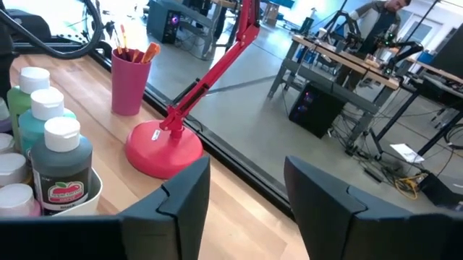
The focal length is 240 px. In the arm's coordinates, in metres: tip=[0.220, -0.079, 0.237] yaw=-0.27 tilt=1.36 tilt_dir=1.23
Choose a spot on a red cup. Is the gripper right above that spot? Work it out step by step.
Red cup: pixel (129, 72)
Where the gripper would land: below the image
Error right in the image ≈ -0.176 m
Error up in the image ≈ 0.365 m
Image right, in the arm's axes = (cos(yaw), sin(yaw)) = (cos(-0.27), sin(-0.27)) = (0.964, -0.267)
Image up, in the arm's axes = (-sin(yaw), cos(yaw)) = (0.267, 0.964)
Move = error right * image right + error up * image up = -0.176 * (0.964, -0.267) + 0.365 * (0.267, 0.964) = (-0.072, 0.399) m
Target = tip + move = (0.220, -0.079) + (-0.072, 0.399) = (0.148, 0.320) m
Distance to move = sqrt((-0.072)^2 + 0.399^2) = 0.405 m
Lined up (within 0.02 m)? 0.405 >= 0.02, so no
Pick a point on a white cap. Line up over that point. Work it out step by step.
White cap: pixel (61, 126)
Where the gripper would land: below the image
Error right in the image ≈ -0.145 m
Error up in the image ≈ 0.095 m
Image right, in the arm's axes = (cos(yaw), sin(yaw)) = (cos(-0.27), sin(-0.27)) = (0.964, -0.267)
Image up, in the arm's axes = (-sin(yaw), cos(yaw)) = (0.267, 0.964)
Move = error right * image right + error up * image up = -0.145 * (0.964, -0.267) + 0.095 * (0.267, 0.964) = (-0.114, 0.130) m
Target = tip + move = (0.220, -0.079) + (-0.114, 0.130) = (0.106, 0.051) m
Distance to move = sqrt((-0.114)^2 + 0.130^2) = 0.173 m
Lined up before moving (within 0.02 m)? 0.173 >= 0.02, so no
